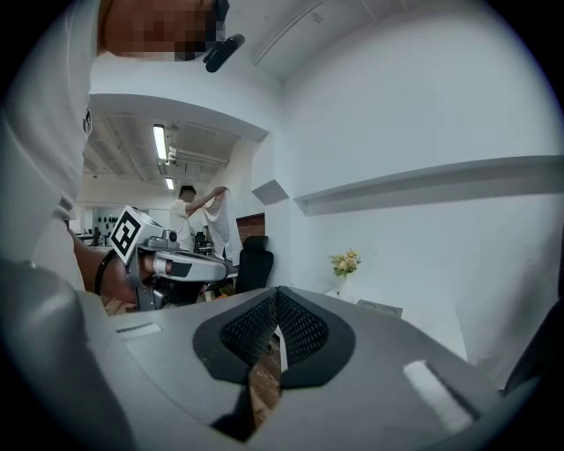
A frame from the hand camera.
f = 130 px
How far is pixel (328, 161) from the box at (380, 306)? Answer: 948 mm.
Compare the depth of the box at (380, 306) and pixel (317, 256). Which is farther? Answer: Pixel (317, 256).
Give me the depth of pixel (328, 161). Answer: 861 mm.
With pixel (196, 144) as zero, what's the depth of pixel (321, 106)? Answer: -1535 mm.
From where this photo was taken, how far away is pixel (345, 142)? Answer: 755 mm.
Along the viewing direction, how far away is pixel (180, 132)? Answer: 1946 mm.
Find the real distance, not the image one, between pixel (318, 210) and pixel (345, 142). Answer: 568 mm.
